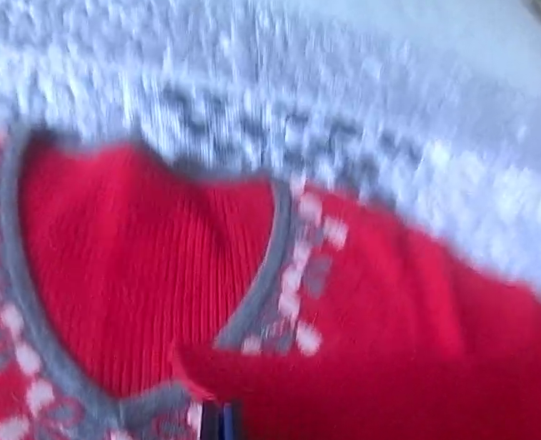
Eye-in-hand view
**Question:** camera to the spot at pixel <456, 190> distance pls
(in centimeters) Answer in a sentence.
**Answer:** Relative to the camera, the spot at pixel <456, 190> sits at a depth of 30.5 centimeters.

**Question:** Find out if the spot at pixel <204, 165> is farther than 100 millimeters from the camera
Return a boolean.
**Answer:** True

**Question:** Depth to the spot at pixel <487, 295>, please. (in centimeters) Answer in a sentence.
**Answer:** Seen from the camera, the spot at pixel <487, 295> lies at a depth of 23.8 centimeters.

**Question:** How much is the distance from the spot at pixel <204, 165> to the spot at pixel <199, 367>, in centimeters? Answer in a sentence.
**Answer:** Taking depth into account, the spot at pixel <204, 165> and the spot at pixel <199, 367> are 11.9 centimeters apart.

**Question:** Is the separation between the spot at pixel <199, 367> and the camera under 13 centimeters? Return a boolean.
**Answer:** False

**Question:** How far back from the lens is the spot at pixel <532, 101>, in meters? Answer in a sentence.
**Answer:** The range from the camera to the spot at pixel <532, 101> is 0.471 meters.

